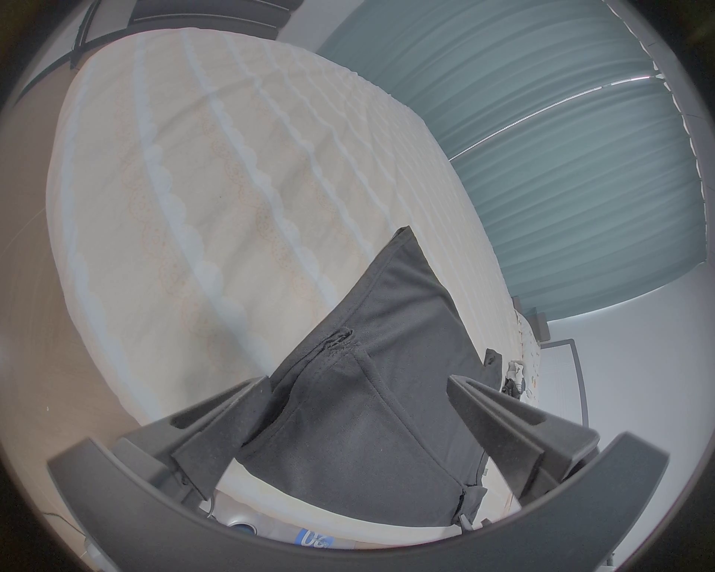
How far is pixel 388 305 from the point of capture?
210 mm

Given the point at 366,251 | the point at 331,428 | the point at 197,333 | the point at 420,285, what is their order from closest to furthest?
the point at 197,333
the point at 331,428
the point at 366,251
the point at 420,285

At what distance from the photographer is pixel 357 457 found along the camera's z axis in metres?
0.136

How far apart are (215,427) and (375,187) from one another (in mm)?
304

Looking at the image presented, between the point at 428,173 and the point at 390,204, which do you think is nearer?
the point at 390,204

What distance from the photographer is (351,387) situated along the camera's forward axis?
0.153 m

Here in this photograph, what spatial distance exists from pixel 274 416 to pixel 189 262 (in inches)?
4.45

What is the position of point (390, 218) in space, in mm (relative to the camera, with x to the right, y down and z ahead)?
(50, -99, 272)

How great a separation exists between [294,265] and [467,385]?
14.2 cm

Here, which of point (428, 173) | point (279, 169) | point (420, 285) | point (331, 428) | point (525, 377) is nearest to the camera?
point (331, 428)

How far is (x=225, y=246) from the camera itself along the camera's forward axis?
0.380ft

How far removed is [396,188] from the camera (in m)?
0.317

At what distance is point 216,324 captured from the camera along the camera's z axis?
10.2 centimetres

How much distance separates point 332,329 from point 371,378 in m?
0.061

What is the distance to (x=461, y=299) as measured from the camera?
39.1cm

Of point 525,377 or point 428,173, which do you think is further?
point 525,377

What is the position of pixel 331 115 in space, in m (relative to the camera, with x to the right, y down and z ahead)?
(-0.041, -0.282, 0.253)

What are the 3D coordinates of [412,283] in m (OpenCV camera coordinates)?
(0.074, -0.004, 0.252)

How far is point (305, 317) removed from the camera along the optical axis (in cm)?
14.7

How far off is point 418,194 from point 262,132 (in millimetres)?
328

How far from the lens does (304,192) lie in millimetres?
177

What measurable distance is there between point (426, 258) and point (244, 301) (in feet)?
0.938

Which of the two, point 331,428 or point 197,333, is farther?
point 331,428
